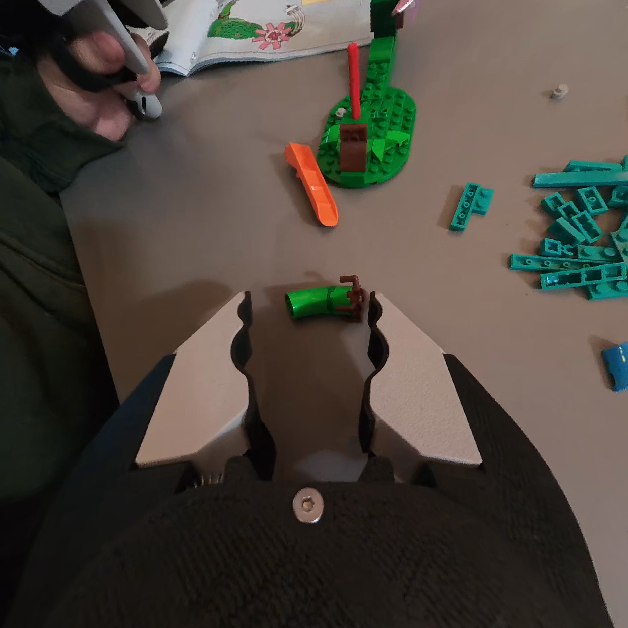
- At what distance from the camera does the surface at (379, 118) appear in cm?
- 18.5 cm
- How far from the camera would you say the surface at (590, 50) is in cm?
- 18.4 cm
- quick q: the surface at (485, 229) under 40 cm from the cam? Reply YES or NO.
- YES
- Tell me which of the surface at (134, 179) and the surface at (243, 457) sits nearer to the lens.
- The surface at (243, 457)
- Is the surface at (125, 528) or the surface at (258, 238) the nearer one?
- The surface at (125, 528)
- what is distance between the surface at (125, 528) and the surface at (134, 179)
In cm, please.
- 27.5 cm
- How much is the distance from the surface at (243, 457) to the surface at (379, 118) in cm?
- 21.4 cm
